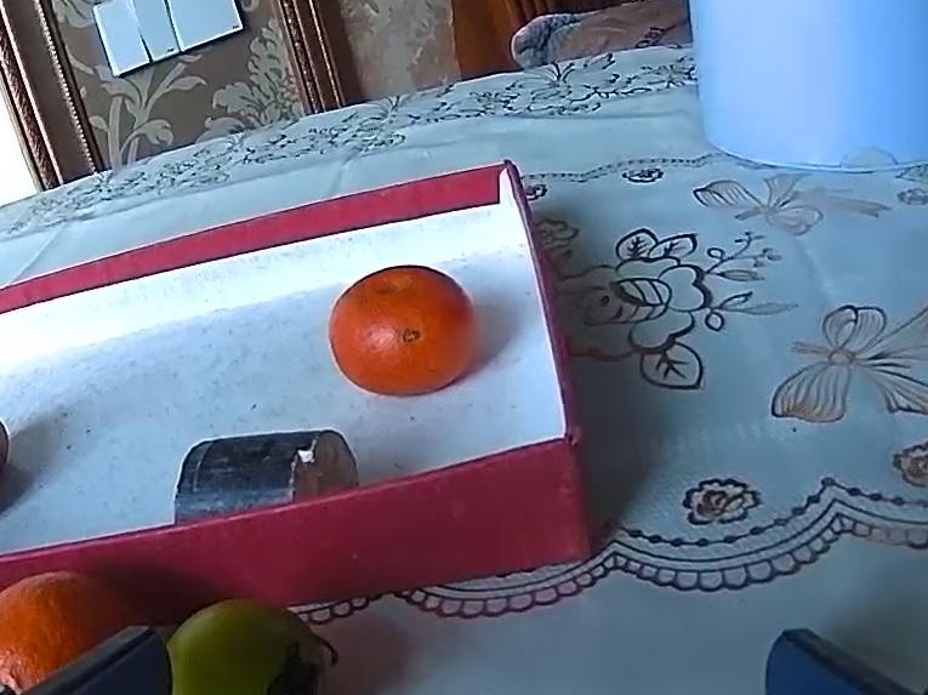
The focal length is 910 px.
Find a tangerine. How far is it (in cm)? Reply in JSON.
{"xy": [404, 323], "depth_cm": 26.1}
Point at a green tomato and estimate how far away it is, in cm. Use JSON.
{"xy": [249, 667], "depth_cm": 16.2}
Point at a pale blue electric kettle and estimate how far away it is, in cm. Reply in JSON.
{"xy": [848, 0], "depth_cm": 33.7}
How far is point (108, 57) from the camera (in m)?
0.94
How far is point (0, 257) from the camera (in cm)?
54.8
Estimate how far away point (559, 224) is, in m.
0.37
